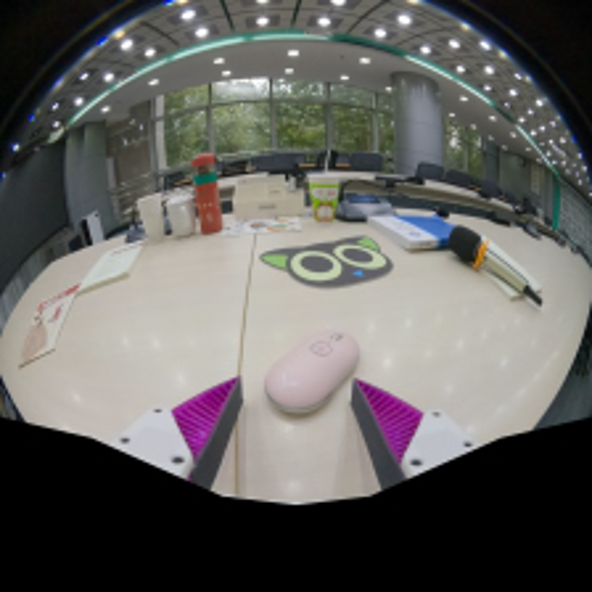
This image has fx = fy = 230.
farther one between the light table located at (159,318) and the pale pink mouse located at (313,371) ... light table
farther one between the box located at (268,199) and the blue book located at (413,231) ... box
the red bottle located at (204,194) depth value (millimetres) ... 525
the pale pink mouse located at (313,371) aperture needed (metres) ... 0.053
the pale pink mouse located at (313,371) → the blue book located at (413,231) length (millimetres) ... 458
